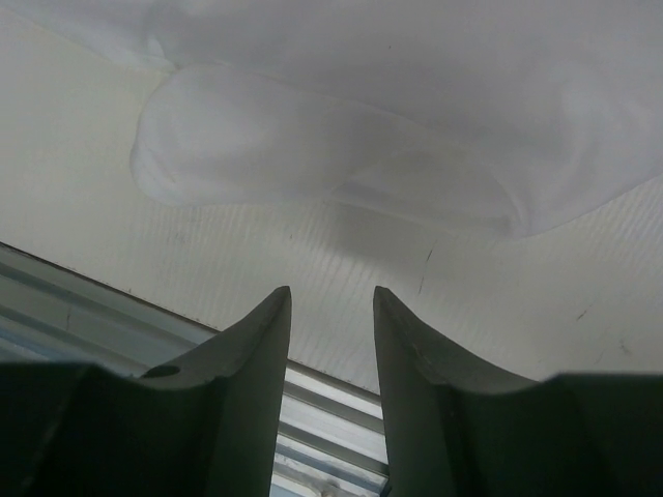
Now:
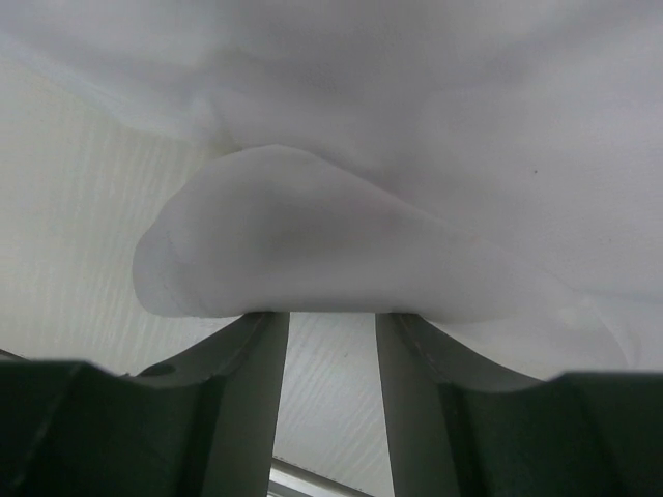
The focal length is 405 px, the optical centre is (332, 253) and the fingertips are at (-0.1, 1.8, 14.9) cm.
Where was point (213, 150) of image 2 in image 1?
[166, 69]
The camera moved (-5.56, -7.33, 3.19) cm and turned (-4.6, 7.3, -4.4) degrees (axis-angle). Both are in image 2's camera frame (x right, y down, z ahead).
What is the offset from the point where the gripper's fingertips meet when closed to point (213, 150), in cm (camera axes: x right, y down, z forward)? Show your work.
In image 1: (166, 69)
Lens distortion: small
Corrected for the turn = (166, 69) rotated by (4.6, -7.3, 4.4) degrees = (111, -1)
Parallax in y = -1 - 150 = -151 px
Pixels from centre = -1 - 253 = -254 px
Depth = (focal length * move down - pixels from centre * move ahead) / parallax = (405 * (-7.33) - (-254) * 3.19) / (-151) = (-2968.65 - (-810.26)) / (-151) = -2158.39 / (-151) = 14.3 cm
Right of the camera = (x - centre x) * depth / focal length = (213 - 332) * 14.3 / 405 = -4.2 cm
Down from the camera = (y - centre y) * depth / focal length = (150 - 253) * 14.3 / 405 = -3.6 cm
From the fingertips = (right, down, depth) - fingertips = (-4.2, -3.6, 14.3) - (-0.1, 1.8, 14.9) = (-4.1, -5.4, -0.6) cm
Between the fingers? no
